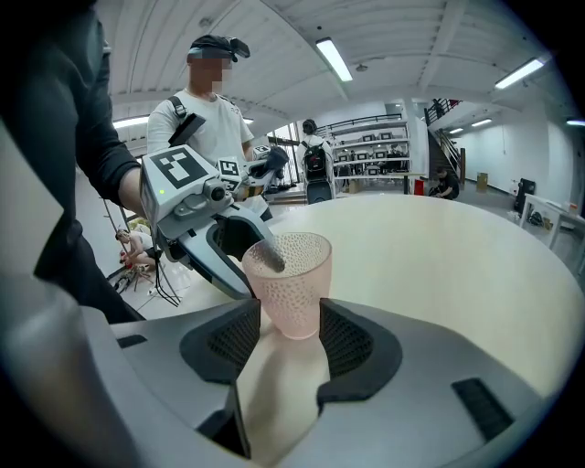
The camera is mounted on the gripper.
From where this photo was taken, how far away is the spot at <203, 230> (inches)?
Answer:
approximately 5.4 inches
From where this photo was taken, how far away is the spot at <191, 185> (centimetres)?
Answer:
approximately 13.1 centimetres
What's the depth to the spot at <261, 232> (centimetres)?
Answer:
approximately 18.9 centimetres
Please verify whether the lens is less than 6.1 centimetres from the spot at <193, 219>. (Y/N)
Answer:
N
